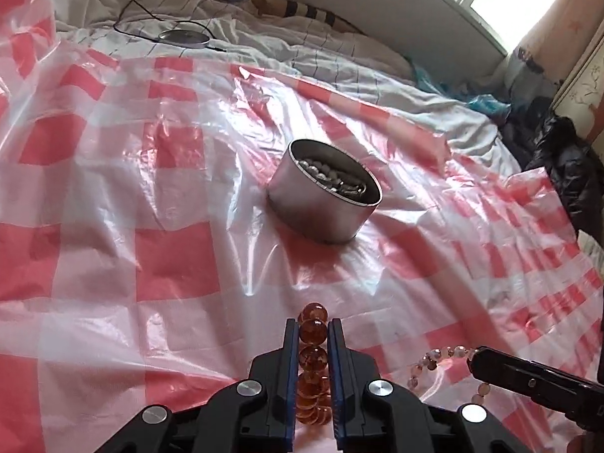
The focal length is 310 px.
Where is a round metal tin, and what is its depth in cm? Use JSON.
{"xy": [324, 199], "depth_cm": 23.8}
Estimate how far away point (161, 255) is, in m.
0.19
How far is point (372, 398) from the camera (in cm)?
7.5
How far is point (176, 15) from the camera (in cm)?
49.7
